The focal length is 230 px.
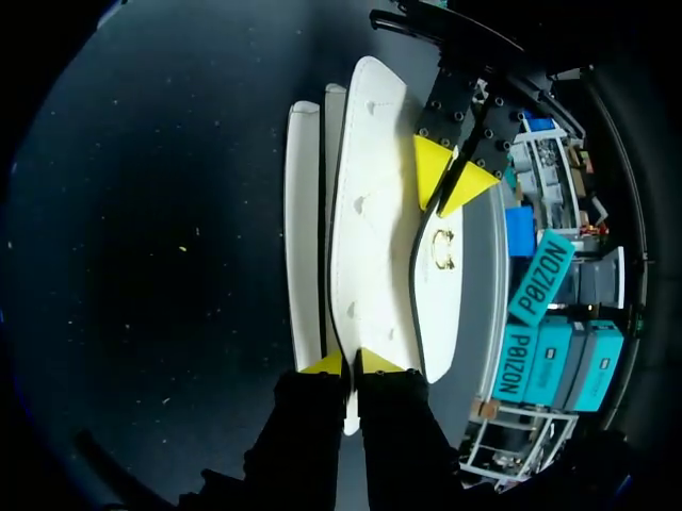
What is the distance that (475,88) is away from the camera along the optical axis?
8.0cm

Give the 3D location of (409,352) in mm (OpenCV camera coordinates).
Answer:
(38, 59, 139)

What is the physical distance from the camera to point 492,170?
94mm

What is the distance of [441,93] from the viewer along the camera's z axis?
8.4cm

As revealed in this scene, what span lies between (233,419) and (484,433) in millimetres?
3468

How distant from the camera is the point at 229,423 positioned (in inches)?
3.45

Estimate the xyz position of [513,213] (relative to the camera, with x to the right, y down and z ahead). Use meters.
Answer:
(0.612, -0.195, 0.688)

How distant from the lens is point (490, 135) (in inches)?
3.38

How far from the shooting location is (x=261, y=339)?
0.107 meters

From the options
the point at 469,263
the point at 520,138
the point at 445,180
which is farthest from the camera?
the point at 520,138

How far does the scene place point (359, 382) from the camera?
81mm

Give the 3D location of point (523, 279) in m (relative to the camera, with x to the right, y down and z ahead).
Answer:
(0.635, 0.055, 0.662)

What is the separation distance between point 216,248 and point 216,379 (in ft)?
0.215

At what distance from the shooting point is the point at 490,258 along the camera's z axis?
1.421 ft

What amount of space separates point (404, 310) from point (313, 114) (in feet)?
0.456

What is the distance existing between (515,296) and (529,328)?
0.151m

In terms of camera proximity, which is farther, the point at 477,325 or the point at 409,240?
the point at 477,325

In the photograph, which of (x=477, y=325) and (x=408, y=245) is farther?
(x=477, y=325)

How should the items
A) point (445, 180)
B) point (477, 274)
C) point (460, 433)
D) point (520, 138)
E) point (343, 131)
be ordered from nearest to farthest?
point (343, 131) → point (445, 180) → point (477, 274) → point (460, 433) → point (520, 138)

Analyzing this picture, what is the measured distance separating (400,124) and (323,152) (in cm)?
4.9

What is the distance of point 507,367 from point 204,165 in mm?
1055

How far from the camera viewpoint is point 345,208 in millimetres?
94

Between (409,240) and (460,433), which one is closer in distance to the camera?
(409,240)
